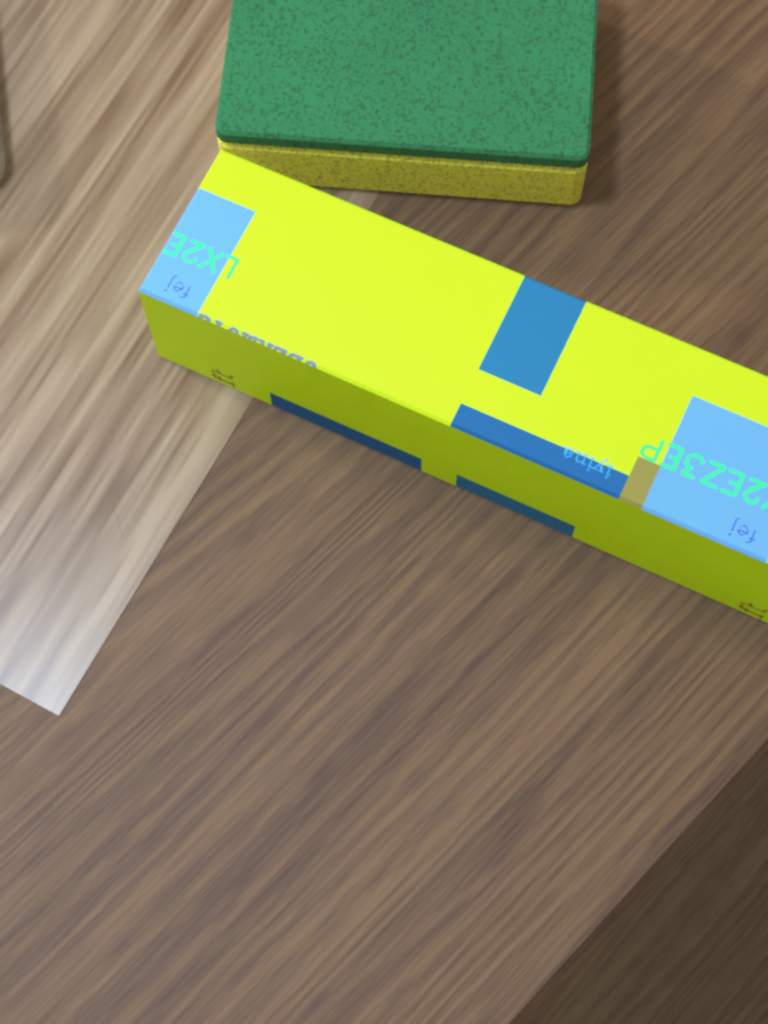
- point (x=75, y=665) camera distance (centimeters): 45.4
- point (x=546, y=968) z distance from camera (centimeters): 42.6
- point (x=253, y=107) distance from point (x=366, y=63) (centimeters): 3.6
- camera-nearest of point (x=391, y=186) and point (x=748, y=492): point (x=748, y=492)
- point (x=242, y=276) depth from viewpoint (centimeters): 44.8
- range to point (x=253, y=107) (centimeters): 48.2
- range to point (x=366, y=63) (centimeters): 48.7
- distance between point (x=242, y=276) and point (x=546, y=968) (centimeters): 19.8
